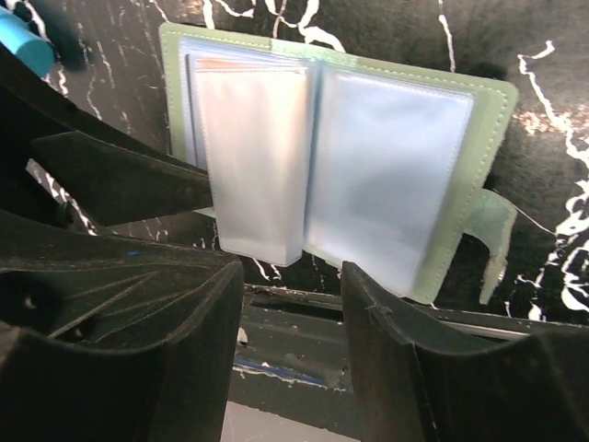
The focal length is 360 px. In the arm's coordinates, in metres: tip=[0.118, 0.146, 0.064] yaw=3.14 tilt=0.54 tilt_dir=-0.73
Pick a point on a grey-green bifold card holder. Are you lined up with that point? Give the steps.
Grey-green bifold card holder: pixel (340, 157)
Going straight down, the gripper lands at: (326, 225)
Error right in the picture ≈ 0.006 m
Error up in the picture ≈ 0.037 m
Picture right, in the arm's axes = (cos(yaw), sin(yaw)) = (cos(3.14), sin(3.14)) = (-1.000, 0.002)
Picture up, in the arm's axes = (-sin(yaw), cos(yaw)) = (-0.002, -1.000)
Move = error right × picture right + error up × picture up = 0.006 × (-1.000, 0.002) + 0.037 × (-0.002, -1.000) = (-0.006, -0.037) m
New position = tip + move = (0.118, 0.146) + (-0.006, -0.037) = (0.112, 0.109) m
Length of the move = √((-0.006)² + (-0.037)²) = 0.037 m
Lined up (within 0.02 m)? 0.037 ≥ 0.02, so no
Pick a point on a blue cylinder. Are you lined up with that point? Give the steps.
Blue cylinder: pixel (31, 50)
Going straight down, the gripper lands at: (326, 225)
Error right in the picture ≈ -0.173 m
Error up in the picture ≈ 0.077 m
Picture right, in the arm's axes = (cos(yaw), sin(yaw)) = (cos(3.14), sin(3.14)) = (-1.000, 0.002)
Picture up, in the arm's axes = (-sin(yaw), cos(yaw)) = (-0.002, -1.000)
Move = error right × picture right + error up × picture up = -0.173 × (-1.000, 0.002) + 0.077 × (-0.002, -1.000) = (0.173, -0.077) m
New position = tip + move = (0.118, 0.146) + (0.173, -0.077) = (0.291, 0.069) m
Length of the move = √(0.173² + (-0.077)²) = 0.189 m
Lined up (within 0.02 m)? 0.189 ≥ 0.02, so no
